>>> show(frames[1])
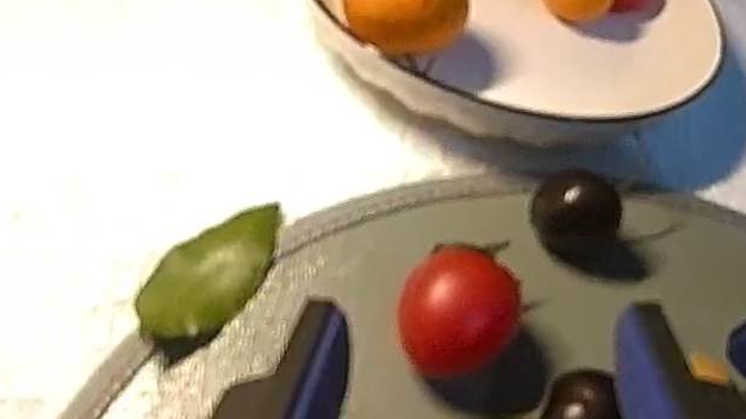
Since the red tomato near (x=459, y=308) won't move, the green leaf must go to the right in the image to meet it.
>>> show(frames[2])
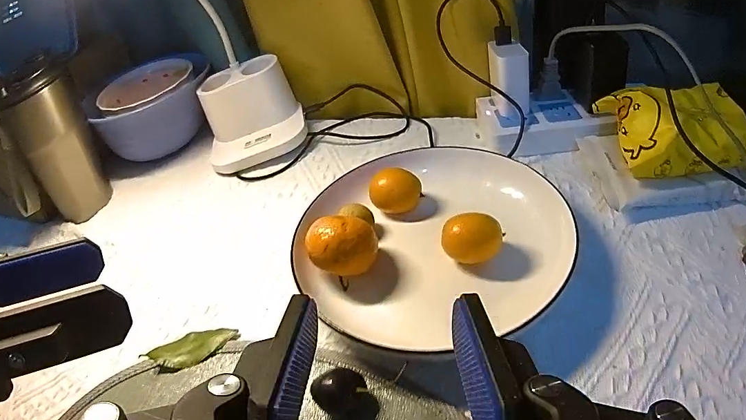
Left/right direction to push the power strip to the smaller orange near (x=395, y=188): left.
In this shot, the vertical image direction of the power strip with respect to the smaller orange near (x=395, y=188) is up.
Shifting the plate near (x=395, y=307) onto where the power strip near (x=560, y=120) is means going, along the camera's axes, 6 in right, 5 in up and 4 in forward.
